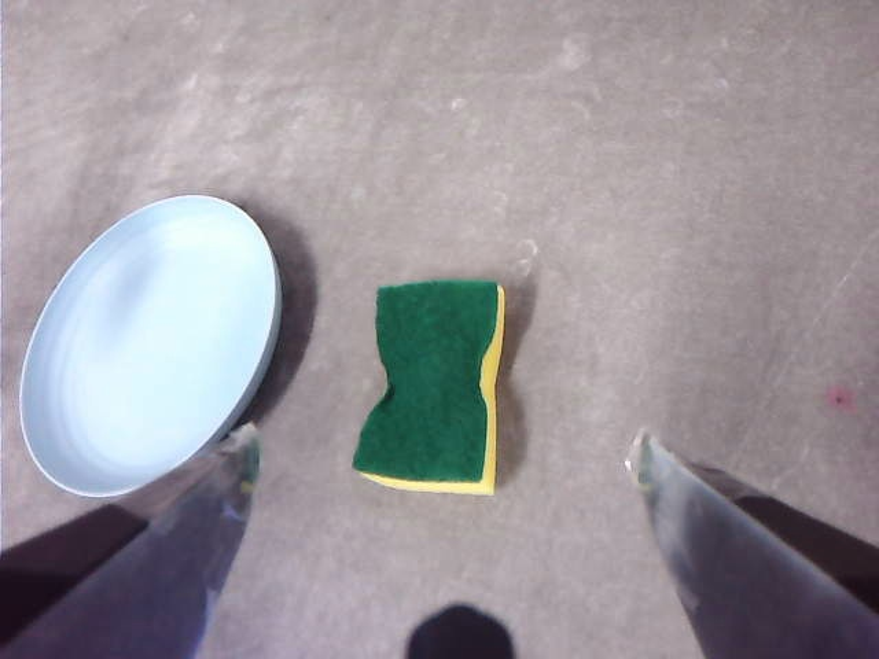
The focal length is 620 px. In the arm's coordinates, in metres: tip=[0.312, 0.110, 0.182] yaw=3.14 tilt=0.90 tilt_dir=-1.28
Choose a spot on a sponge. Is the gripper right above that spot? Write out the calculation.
Sponge: pixel (429, 438)
Spot straight below the gripper: (576, 553)
Offset right in the image ≈ -0.059 m
Offset up in the image ≈ 0.048 m
Image right, in the arm's axes = (cos(yaw), sin(yaw)) = (cos(3.14), sin(3.14)) = (-1.000, 0.002)
Image up, in the arm's axes = (-sin(yaw), cos(yaw)) = (-0.002, -1.000)
Move = offset right × image right + offset up × image up = -0.059 × (-1.000, 0.002) + 0.048 × (-0.002, -1.000) = (0.059, -0.048) m
Target = tip + move = (0.312, 0.110) + (0.059, -0.048) = (0.371, 0.062) m
Length of the move = √(0.059² + (-0.048)²) = 0.076 m
Lined up (within 0.02 m)? 0.076 ≥ 0.02, so no
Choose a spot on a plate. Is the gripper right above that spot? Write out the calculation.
Plate: pixel (147, 357)
Spot straight below the gripper: (576, 553)
Offset right in the image ≈ -0.271 m
Offset up in the image ≈ 0.132 m
Image right, in the arm's axes = (cos(yaw), sin(yaw)) = (cos(3.14), sin(3.14)) = (-1.000, 0.002)
Image up, in the arm's axes = (-sin(yaw), cos(yaw)) = (-0.002, -1.000)
Move = offset right × image right + offset up × image up = -0.271 × (-1.000, 0.002) + 0.132 × (-0.002, -1.000) = (0.271, -0.133) m
Target = tip + move = (0.312, 0.110) + (0.271, -0.133) = (0.583, -0.023) m
Length of the move = √(0.271² + (-0.133)²) = 0.302 m
Lined up (within 0.02 m)? 0.302 ≥ 0.02, so no
